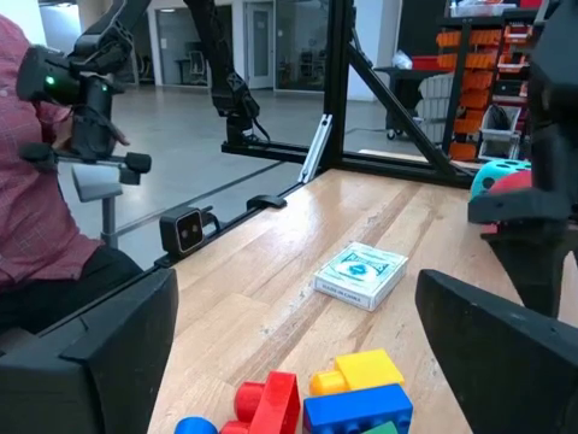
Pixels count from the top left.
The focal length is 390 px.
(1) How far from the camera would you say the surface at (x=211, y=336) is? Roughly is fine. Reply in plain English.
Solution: It's roughly 333 millimeters from the lens.
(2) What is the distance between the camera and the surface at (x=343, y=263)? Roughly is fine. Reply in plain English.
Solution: The camera is 416 millimeters from the surface at (x=343, y=263).
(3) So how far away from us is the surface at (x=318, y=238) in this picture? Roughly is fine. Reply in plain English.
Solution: Close to 515 millimeters.
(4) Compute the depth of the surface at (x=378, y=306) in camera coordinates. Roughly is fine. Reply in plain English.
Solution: I'd estimate 380 millimeters.
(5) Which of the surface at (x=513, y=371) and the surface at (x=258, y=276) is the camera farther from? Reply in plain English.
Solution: I think the surface at (x=258, y=276).
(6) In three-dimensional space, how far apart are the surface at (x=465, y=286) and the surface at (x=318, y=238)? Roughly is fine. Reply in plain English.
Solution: approx 420 millimeters
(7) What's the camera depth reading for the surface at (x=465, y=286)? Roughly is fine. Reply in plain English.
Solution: I'd say 95 millimeters.
